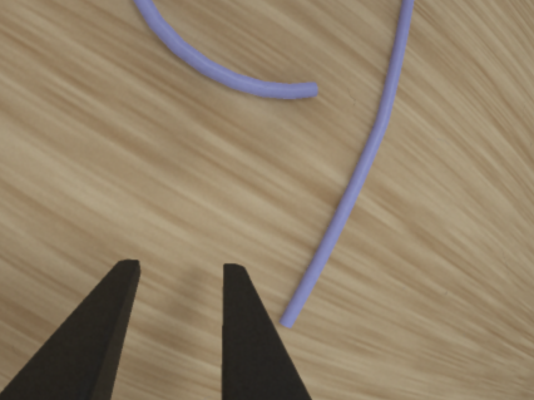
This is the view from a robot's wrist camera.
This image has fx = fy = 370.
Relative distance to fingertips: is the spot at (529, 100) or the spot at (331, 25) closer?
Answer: spot at (331, 25)
